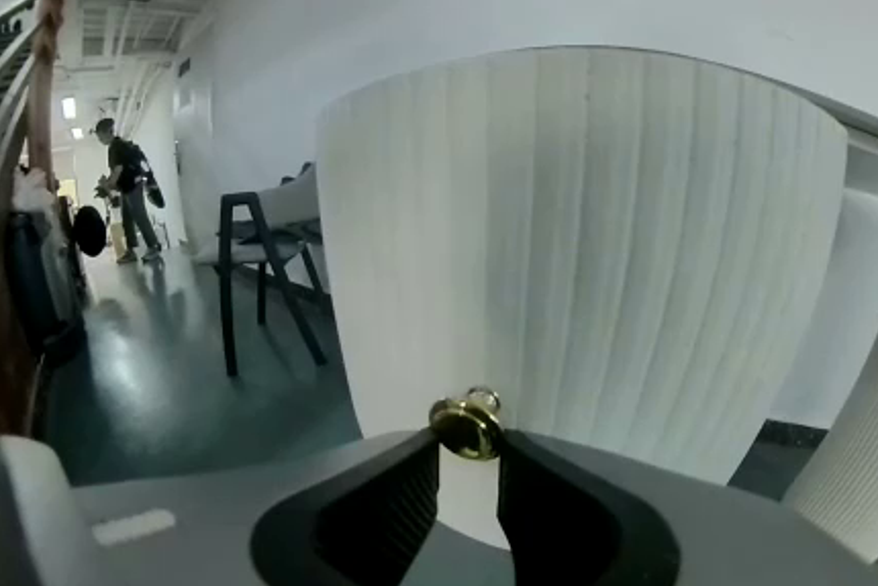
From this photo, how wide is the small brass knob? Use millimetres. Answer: 25
